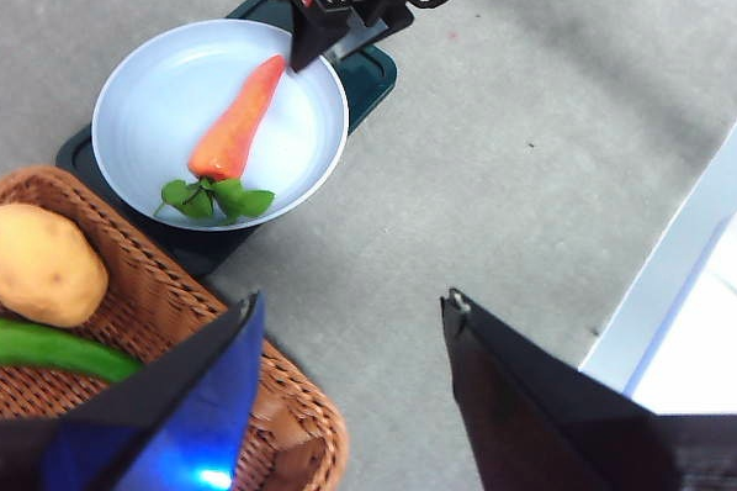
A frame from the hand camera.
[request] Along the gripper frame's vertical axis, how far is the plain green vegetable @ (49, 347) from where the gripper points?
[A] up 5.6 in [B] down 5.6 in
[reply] B
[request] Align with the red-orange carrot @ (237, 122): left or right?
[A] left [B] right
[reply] A
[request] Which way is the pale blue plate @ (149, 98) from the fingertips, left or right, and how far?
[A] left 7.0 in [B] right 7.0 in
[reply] A
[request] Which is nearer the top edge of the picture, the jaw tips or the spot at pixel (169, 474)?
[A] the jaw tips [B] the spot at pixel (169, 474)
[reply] A
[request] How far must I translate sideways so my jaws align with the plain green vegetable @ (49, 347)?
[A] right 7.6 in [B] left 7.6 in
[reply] B
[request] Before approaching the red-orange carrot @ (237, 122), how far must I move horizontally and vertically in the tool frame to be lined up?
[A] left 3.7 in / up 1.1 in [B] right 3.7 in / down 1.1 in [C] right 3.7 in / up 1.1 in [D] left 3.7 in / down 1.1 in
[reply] D
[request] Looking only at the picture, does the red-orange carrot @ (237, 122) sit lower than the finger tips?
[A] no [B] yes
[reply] A
